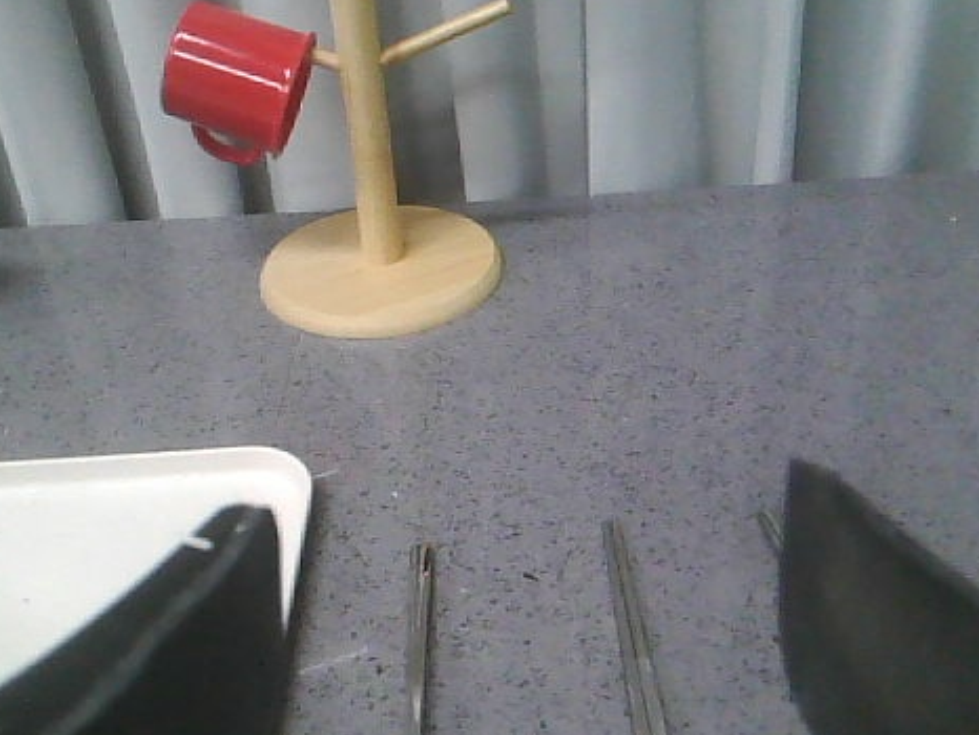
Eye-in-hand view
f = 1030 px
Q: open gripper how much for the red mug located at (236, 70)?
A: Maybe 7.1 cm.
